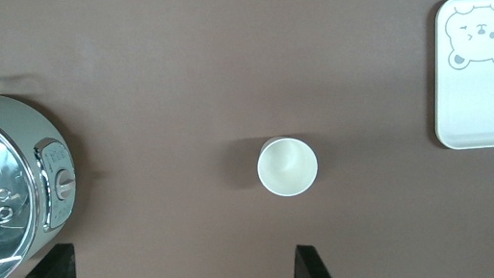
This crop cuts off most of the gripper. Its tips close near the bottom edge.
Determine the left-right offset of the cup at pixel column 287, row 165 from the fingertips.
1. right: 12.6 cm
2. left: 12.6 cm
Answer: 1
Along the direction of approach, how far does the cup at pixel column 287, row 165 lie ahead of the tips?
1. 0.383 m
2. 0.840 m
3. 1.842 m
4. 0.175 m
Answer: 1
